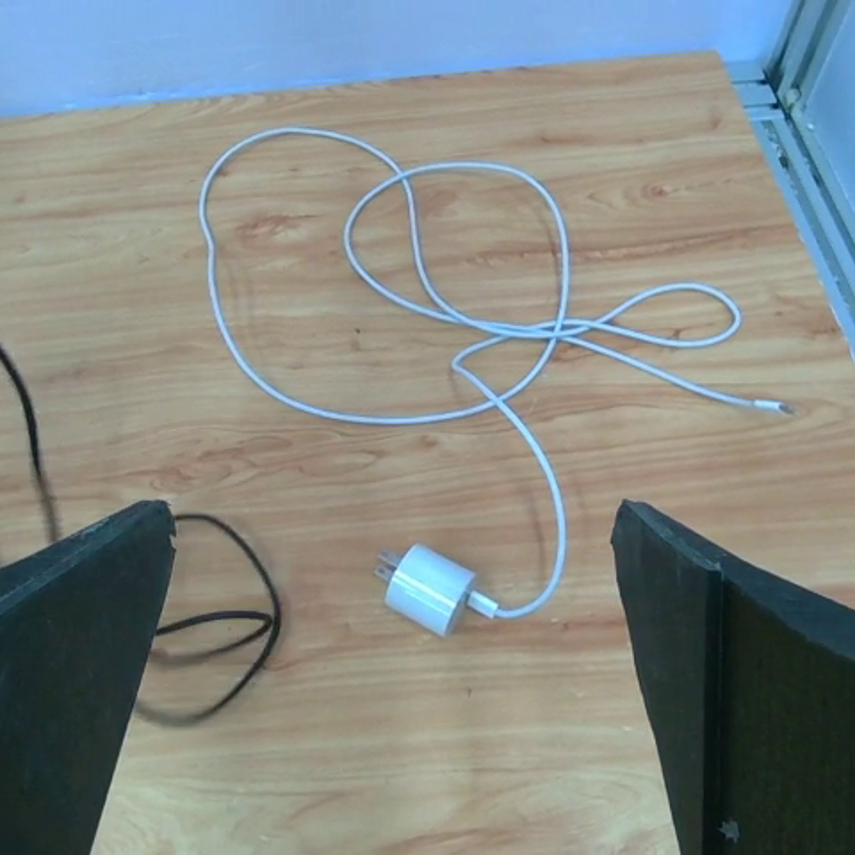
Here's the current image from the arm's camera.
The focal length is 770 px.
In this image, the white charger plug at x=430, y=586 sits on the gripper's right.
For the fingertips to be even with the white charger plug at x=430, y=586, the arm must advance 3.8 in.
